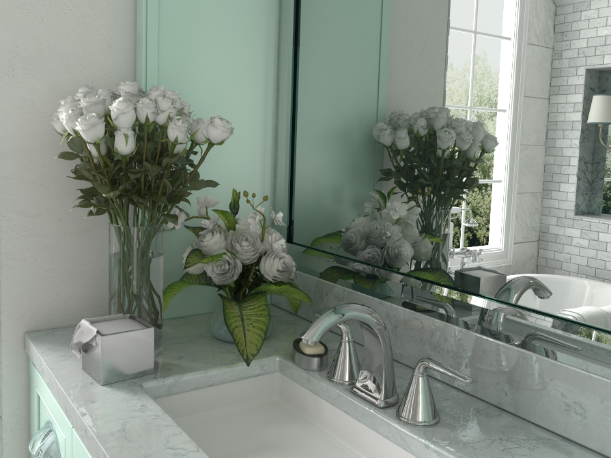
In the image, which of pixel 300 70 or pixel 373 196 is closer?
pixel 373 196

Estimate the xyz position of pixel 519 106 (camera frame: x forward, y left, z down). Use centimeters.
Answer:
(116, -41, -23)

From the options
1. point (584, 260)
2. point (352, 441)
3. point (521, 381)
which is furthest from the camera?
point (352, 441)

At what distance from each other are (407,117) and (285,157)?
50 cm

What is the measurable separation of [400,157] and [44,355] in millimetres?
953

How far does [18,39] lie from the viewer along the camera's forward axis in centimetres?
145

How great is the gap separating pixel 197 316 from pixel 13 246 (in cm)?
53

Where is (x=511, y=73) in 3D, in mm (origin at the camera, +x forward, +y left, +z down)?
(1166, -399, -301)

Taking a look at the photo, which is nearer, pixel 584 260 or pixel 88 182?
pixel 584 260

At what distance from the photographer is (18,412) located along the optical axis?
5.19 feet

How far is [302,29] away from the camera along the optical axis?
1.72 meters

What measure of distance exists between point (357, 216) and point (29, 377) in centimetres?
95

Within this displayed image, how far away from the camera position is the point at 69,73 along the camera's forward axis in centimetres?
153

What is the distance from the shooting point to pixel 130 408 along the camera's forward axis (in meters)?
1.16

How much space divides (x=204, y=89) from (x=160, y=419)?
936 millimetres

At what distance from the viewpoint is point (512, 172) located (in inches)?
46.4

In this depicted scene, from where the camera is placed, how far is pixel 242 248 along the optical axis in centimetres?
148

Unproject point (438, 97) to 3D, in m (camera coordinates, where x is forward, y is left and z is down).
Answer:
(1.32, -0.29, -0.29)

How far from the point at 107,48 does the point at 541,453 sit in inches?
53.7

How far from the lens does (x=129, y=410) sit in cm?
115

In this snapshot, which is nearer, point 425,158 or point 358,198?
point 425,158

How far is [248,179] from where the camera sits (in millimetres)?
1811

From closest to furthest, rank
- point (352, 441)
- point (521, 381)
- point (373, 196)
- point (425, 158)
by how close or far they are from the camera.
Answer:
point (521, 381), point (352, 441), point (425, 158), point (373, 196)
